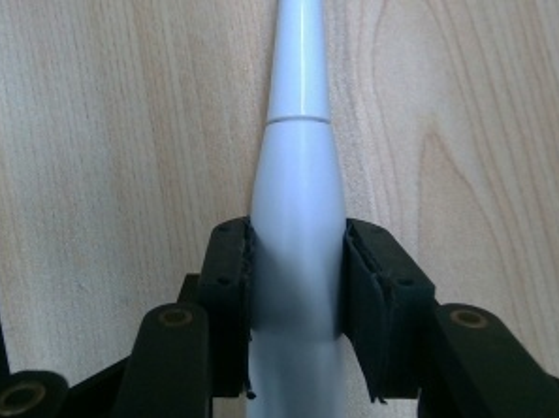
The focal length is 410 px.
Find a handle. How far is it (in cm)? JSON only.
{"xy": [298, 253], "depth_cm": 8.9}
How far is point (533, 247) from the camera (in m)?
0.114
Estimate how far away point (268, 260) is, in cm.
9.1
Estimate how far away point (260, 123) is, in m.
0.114
